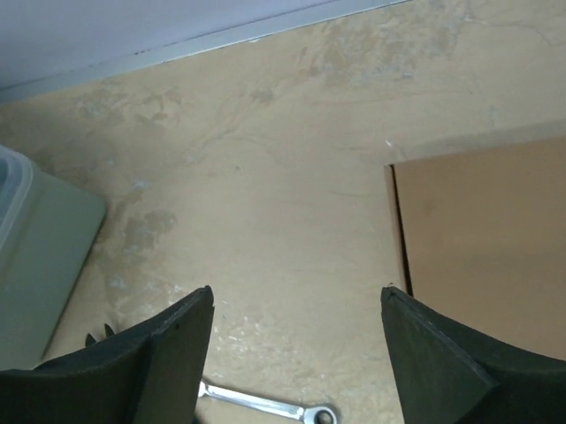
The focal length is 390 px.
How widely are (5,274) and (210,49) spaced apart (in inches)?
11.36

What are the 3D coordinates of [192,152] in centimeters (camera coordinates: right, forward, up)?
(-9.3, 40.0, 6.1)

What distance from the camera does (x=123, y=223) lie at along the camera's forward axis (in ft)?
1.330

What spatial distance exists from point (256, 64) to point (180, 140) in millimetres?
112

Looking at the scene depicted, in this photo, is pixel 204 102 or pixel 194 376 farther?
pixel 204 102

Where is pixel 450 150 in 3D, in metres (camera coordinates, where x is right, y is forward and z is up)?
(0.145, 0.325, 0.053)

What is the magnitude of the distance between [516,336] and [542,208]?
0.085m

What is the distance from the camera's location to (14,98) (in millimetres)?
495

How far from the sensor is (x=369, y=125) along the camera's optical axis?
0.351 metres

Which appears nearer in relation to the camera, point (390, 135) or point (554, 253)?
point (554, 253)

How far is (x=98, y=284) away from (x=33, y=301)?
0.191ft

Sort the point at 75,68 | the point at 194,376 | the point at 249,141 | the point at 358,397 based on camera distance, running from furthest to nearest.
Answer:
the point at 75,68, the point at 249,141, the point at 358,397, the point at 194,376

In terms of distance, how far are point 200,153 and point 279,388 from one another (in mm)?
236

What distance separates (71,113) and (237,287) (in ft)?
0.972

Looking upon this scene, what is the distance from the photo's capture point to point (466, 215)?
25.4 cm

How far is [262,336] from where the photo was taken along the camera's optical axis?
1.108 ft

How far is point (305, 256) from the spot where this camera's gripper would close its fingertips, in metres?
0.195

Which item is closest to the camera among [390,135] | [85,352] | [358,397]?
[85,352]

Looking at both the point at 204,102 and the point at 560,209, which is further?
the point at 204,102

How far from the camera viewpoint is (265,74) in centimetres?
39.5

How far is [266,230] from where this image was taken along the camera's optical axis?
1.174 ft

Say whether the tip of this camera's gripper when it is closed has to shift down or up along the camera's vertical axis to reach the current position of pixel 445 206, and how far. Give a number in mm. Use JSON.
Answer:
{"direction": "up", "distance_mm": 32}

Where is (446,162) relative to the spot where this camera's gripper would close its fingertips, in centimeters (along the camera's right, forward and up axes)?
(10.9, 11.6, 6.3)

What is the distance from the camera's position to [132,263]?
392 millimetres

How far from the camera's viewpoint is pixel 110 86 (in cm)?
45.2

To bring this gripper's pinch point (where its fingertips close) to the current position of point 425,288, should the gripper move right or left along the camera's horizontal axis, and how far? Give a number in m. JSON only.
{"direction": "right", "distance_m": 0.090}

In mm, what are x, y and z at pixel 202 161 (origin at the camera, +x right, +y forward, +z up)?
(-81, 394, 51)
